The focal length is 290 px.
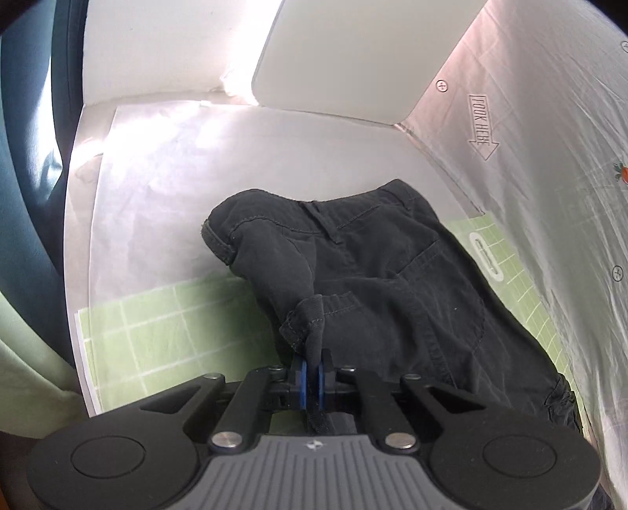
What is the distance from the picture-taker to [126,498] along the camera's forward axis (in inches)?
1.39

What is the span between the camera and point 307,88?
1.393 feet

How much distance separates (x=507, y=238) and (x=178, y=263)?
0.592 metres

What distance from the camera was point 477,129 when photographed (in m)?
0.473

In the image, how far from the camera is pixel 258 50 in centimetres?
33.7

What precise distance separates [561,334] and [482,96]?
512 mm

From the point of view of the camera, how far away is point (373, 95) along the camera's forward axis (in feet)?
1.593

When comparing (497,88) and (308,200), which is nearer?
(308,200)

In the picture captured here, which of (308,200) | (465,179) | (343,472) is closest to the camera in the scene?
(343,472)

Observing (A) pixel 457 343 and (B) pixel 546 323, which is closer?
(A) pixel 457 343

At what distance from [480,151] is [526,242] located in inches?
8.28

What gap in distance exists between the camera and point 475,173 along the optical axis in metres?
0.521

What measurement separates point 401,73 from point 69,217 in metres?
0.594

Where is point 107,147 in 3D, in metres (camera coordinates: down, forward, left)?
(-0.172, 0.270, 0.258)

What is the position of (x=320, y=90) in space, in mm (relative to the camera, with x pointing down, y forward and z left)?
(-344, 438, -14)

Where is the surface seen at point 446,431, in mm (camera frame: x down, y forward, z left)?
(36, 59, -32)

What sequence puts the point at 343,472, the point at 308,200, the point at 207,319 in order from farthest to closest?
the point at 308,200 > the point at 207,319 > the point at 343,472

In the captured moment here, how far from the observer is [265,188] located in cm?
33.6

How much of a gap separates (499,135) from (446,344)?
480 mm

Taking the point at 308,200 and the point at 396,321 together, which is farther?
the point at 308,200

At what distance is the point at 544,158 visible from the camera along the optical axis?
38.2 cm

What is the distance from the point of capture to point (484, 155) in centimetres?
48.9

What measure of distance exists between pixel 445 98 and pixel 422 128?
0.098 meters
